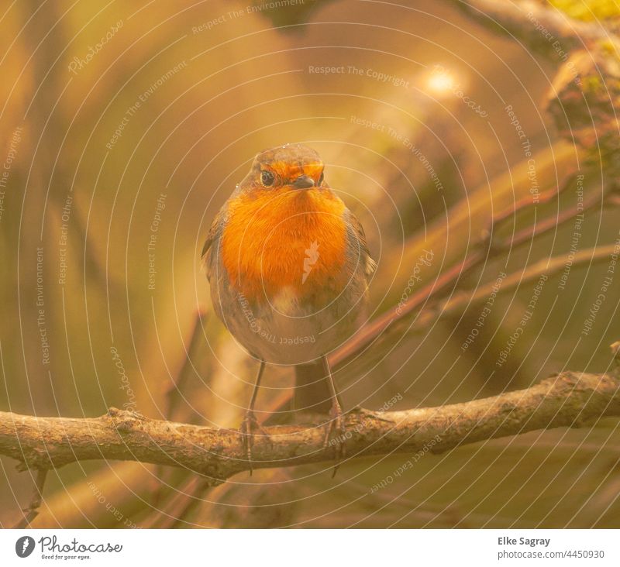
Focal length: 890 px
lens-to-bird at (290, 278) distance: 315 millimeters
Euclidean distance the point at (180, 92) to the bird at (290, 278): 82 millimeters
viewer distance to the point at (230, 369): 332 millimeters
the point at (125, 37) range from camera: 330 millimeters
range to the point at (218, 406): 332 millimeters
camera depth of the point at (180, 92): 331 millimeters
